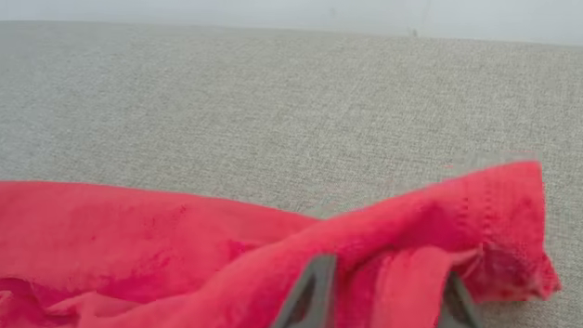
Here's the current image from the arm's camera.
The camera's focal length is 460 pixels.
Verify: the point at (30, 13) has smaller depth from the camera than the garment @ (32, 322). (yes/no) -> no
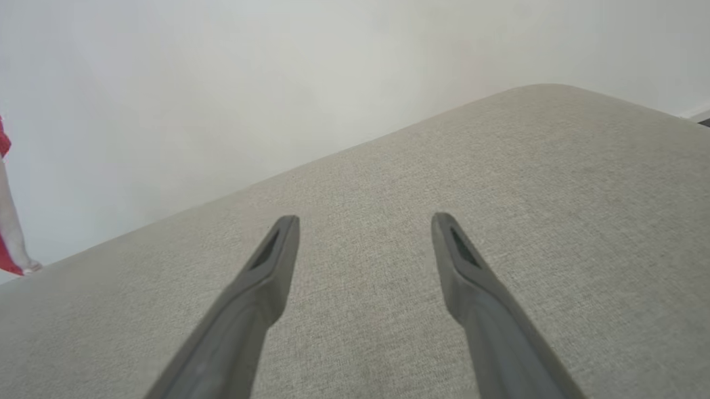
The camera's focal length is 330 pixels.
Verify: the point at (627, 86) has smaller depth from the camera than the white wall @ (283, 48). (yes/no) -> no
